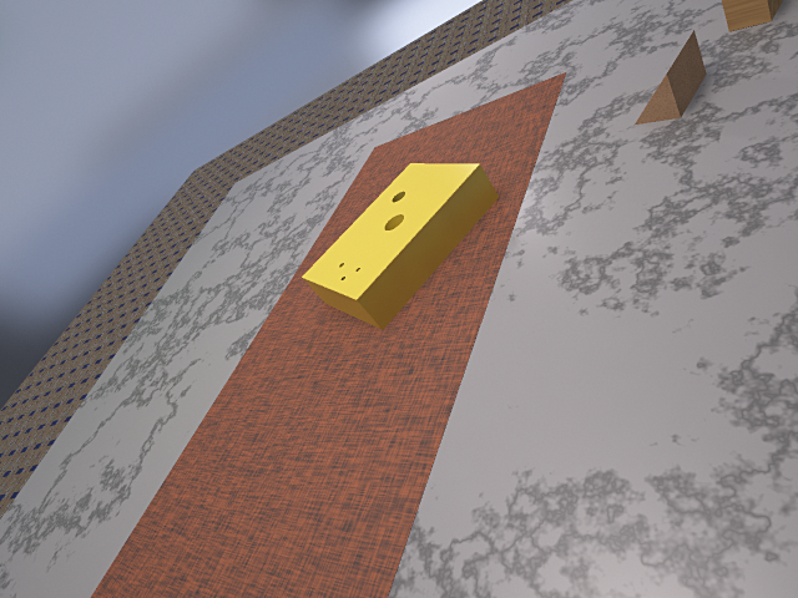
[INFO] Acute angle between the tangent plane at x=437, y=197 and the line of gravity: 90 degrees
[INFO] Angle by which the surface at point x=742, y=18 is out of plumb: 0 degrees
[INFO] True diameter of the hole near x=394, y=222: 2.3 centimetres
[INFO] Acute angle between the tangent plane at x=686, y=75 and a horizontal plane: 90 degrees
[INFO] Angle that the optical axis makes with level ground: 32 degrees
